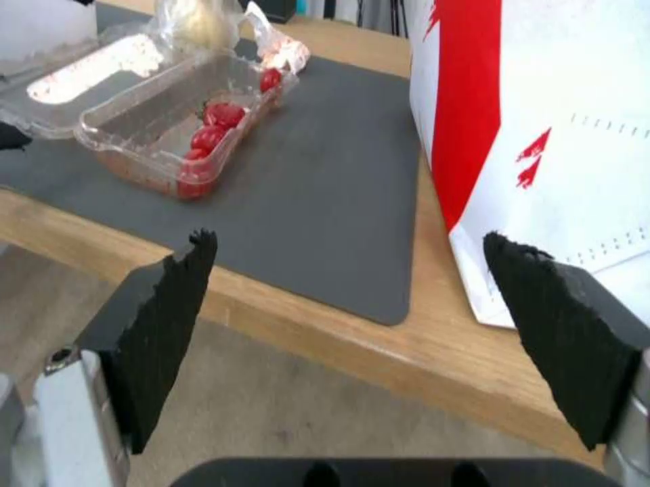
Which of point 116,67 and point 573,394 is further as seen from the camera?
point 116,67

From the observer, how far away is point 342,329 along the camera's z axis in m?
0.195

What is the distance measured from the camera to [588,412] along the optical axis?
0.082 m

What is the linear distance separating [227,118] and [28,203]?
14.6 cm

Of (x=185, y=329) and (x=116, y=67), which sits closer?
(x=185, y=329)

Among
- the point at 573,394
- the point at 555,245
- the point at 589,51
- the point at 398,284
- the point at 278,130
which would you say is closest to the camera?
the point at 573,394

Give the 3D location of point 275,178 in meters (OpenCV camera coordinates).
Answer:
(-0.043, -0.041, 0.279)

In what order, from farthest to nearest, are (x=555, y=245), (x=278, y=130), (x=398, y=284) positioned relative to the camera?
1. (x=278, y=130)
2. (x=398, y=284)
3. (x=555, y=245)

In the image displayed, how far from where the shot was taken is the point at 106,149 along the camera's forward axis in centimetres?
22.4

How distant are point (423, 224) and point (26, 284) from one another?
1339 millimetres

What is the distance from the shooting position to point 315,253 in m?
0.231

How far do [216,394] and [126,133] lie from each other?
0.799 m

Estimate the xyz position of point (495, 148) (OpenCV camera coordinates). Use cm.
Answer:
(9.2, -3.9, 17.9)

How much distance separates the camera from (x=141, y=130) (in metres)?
0.271

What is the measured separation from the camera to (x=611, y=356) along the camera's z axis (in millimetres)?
75

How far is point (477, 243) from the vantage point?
0.200 m

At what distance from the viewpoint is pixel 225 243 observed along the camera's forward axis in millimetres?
223

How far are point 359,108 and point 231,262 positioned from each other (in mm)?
252

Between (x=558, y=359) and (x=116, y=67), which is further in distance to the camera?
(x=116, y=67)

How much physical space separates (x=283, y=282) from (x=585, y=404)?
158 millimetres

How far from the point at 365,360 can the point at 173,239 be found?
0.450 ft

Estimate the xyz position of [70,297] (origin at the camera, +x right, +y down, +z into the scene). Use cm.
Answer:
(-84.1, 13.5, 107.1)

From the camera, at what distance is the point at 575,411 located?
0.086 m
